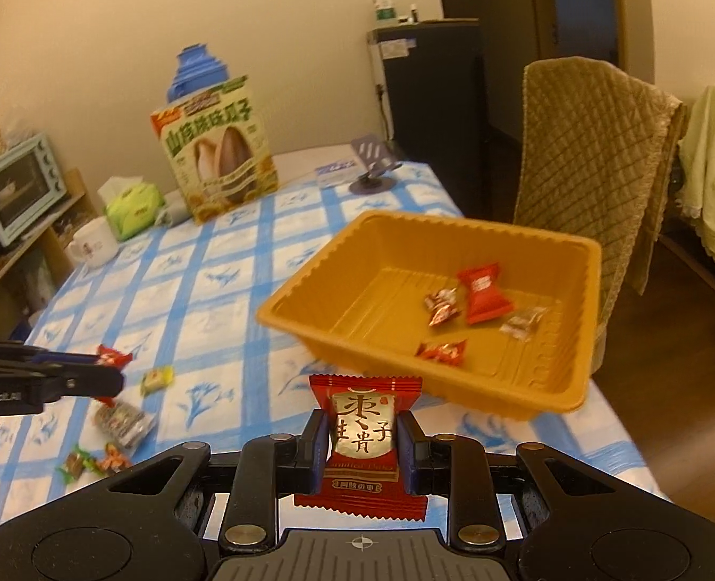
In the actual world, the point at (538, 35) is how far from the point at (372, 18)?
Answer:
Around 166.1 centimetres.
In the actual world, the point at (463, 127) is how far from the point at (249, 513)?
Answer:
Around 117.3 centimetres.
In the actual world, the point at (305, 205) is how far from the point at (295, 75)?
Answer:
Around 80.1 centimetres.
From where this photo was taken, how far away is the point at (463, 127)?
Answer:
Around 106.2 centimetres.
Of the point at (311, 371) and the point at (538, 35), which sits deeper in the scene?
Answer:
The point at (538, 35).
